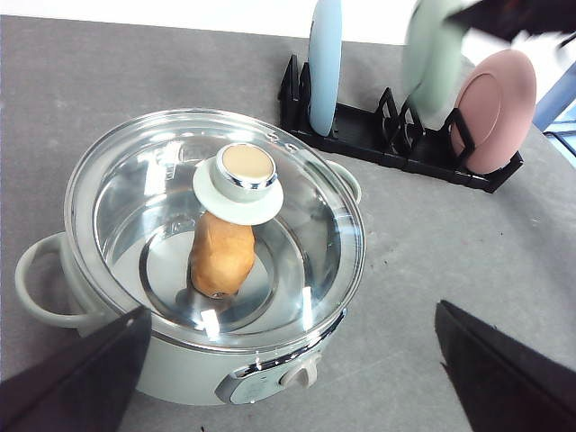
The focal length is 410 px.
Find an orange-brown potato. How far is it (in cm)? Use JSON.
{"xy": [222, 256], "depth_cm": 35.3}
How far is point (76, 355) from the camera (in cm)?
9.2
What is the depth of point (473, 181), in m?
0.72
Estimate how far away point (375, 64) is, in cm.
91.3
